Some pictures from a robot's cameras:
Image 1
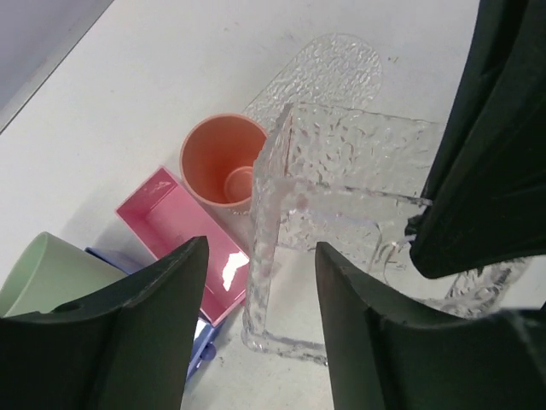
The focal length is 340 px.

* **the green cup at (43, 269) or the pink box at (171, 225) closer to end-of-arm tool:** The green cup
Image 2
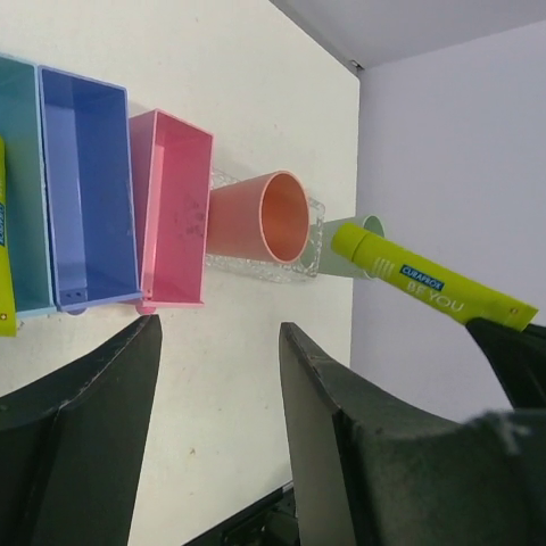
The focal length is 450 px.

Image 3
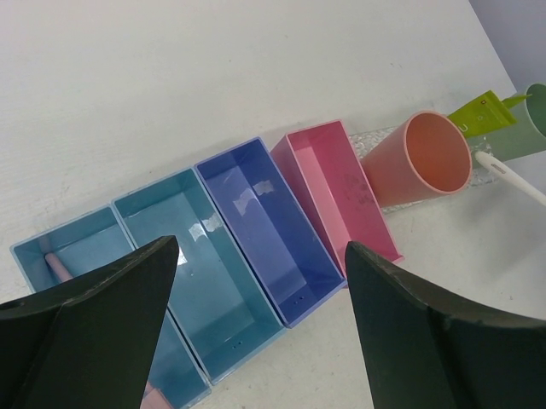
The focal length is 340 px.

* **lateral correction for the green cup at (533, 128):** Right
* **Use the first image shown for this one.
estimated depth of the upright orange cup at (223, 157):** 38.3 centimeters
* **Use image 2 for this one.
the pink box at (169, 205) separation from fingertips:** 32.6 centimeters
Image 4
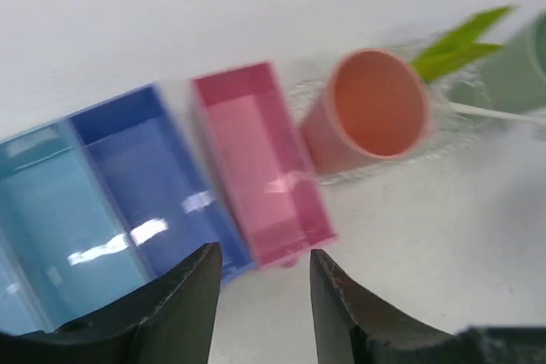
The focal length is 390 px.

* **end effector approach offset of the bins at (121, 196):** 15.1 centimeters
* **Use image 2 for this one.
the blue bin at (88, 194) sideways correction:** 12.5 centimeters left
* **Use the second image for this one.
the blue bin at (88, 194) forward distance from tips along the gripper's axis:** 22.1 centimeters
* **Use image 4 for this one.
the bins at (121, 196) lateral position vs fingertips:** 13.9 centimeters left
